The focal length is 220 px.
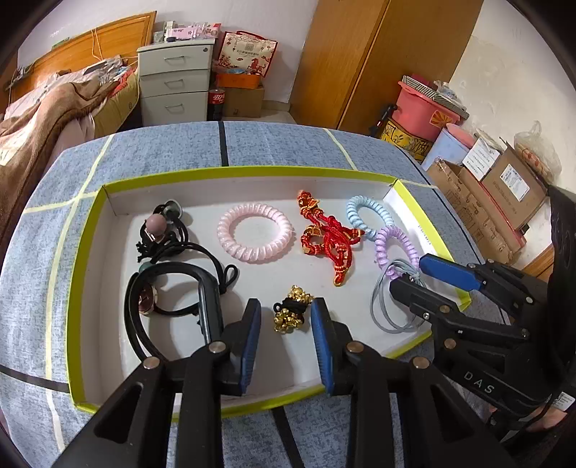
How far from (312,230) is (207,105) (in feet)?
4.039

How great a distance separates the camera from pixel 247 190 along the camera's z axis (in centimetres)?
17.2

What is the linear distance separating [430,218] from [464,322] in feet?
0.631

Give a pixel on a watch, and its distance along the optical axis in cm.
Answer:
(172, 287), 12.5 cm

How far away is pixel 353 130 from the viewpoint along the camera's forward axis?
946 millimetres

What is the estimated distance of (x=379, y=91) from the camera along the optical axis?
29.88 inches

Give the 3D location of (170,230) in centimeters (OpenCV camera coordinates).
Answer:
(-8.0, -1.2, 14.0)

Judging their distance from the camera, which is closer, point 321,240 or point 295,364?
point 295,364

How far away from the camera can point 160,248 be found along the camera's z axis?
127 mm

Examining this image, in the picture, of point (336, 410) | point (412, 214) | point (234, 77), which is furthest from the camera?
point (234, 77)

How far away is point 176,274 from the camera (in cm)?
13.0

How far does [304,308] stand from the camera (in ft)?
0.414

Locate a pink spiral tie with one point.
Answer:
(255,232)

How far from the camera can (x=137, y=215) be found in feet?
0.484

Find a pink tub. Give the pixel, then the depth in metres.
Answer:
(421, 108), 0.675 metres

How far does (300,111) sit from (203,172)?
1450mm

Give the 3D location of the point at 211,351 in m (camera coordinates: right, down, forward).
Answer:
(-0.027, 0.038, 0.072)

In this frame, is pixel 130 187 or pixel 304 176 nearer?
pixel 130 187

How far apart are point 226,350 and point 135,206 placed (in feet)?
0.451

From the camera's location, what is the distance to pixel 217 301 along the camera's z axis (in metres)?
0.108
